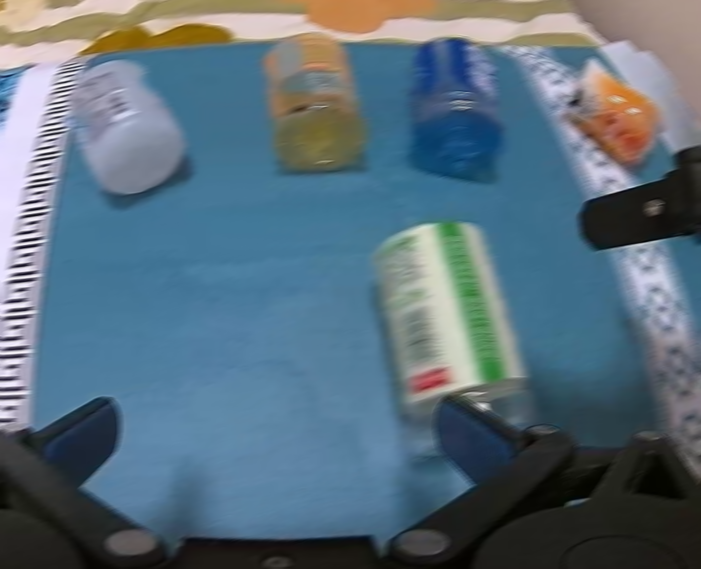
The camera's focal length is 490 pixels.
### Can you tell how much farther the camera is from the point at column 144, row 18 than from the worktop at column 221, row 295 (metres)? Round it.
0.38

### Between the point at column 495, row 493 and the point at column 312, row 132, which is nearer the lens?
point at column 495, row 493

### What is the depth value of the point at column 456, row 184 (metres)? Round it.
0.33

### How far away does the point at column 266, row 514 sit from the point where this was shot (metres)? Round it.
0.22

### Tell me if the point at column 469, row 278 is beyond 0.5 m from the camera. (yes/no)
No

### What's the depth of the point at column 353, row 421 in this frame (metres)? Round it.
0.25

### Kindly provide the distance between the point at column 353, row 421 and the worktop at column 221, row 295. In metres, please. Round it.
0.10

